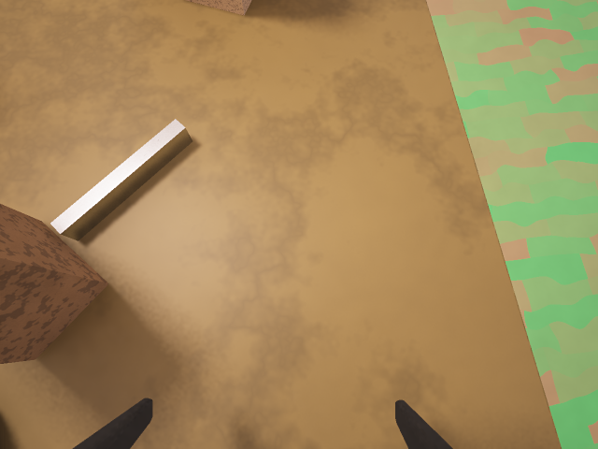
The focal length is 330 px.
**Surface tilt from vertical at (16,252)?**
Roughly 0 deg

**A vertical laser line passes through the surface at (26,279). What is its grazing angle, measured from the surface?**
Roughly 0 deg

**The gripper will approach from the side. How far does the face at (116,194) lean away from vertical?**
Roughly 1 deg

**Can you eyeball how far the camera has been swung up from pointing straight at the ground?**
Roughly 17 deg

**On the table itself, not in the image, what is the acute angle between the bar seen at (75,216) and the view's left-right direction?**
Roughly 48 deg

